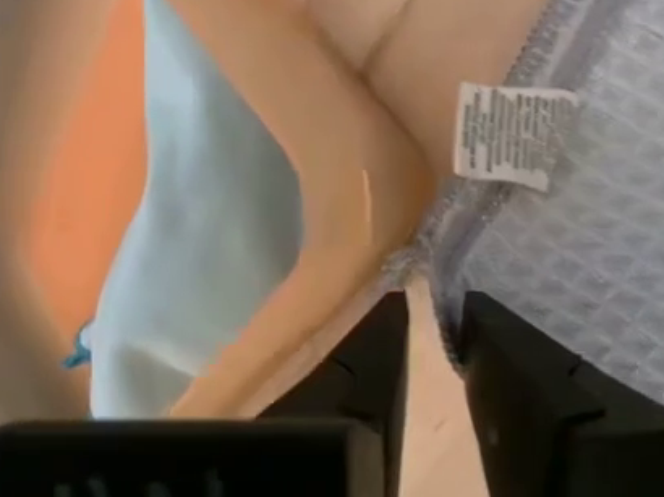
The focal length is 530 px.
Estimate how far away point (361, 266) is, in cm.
13.0
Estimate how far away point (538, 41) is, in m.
0.128
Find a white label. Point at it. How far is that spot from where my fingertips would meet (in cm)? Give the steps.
Where the fingertips would meet: pixel (430, 326), depth ≈ 11.0 cm
White label: pixel (510, 136), depth ≈ 12.9 cm
Ahead = object depth − fingertip depth = 12.9 − 11.0 = 1.9 cm
Right of the fingertips ≈ 2.2 cm
Down from the fingertips ≈ -4.3 cm
Straight-line distance = √(ahead² + right² + down²) = √(1.9² + 2.2² + (-4.3)²) = 5.2 cm
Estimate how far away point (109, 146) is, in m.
0.247
